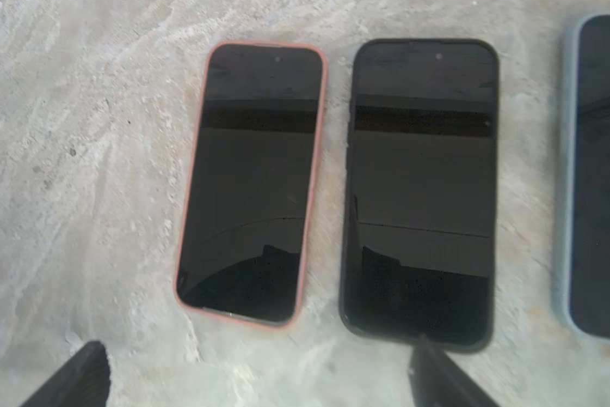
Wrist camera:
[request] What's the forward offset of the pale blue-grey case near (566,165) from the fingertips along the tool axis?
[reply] 9.3 cm
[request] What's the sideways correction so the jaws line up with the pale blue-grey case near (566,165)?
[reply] 15.2 cm to the right
